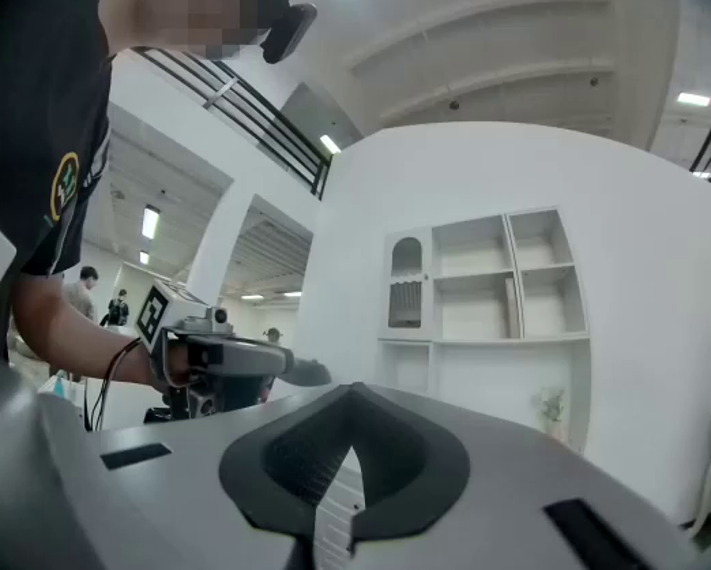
> The point at x=545, y=295 is how far from the camera? Roughly is fine. Tell me briefly.
3 feet from the camera.
> From the camera, how far is the point at x=470, y=145? Roughly is fine. Tell me briefly.
Looks like 5 feet.
> What's the range from the camera to the point at x=409, y=319? Roughly is fine. Answer in a sentence.
The depth is 3 feet.
> Which of the two, the point at x=240, y=236 or the point at x=427, y=277, is further from the camera? Answer in a sentence.
I'd go with the point at x=240, y=236.
> Less than 10 feet from the camera: is that where the point at x=432, y=199 is? (yes/no)
Yes
> How far from the camera would you say the point at x=217, y=272 is? Roughly is fine. Tell me briefly.
About 4 feet.
